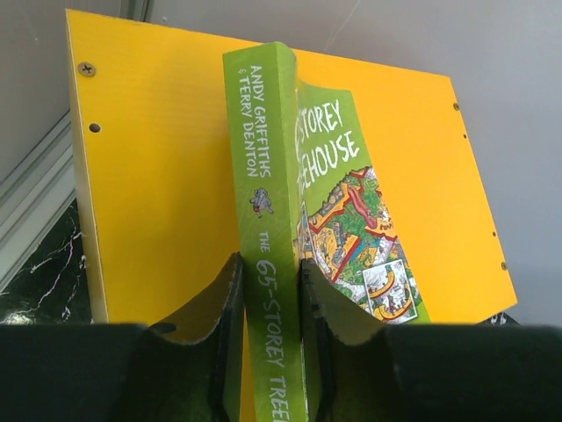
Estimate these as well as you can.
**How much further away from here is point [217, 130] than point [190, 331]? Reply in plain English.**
From the camera, point [217, 130] is more distant than point [190, 331] by 12.9 cm.

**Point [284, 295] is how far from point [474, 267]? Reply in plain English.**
The distance separating point [474, 267] and point [284, 295] is roughly 24.6 cm.

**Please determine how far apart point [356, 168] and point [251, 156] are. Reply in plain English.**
In the real scene, point [356, 168] and point [251, 156] are separated by 10.8 cm, point to point.

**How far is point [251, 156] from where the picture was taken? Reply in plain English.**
The camera sees point [251, 156] at a depth of 12.6 cm.

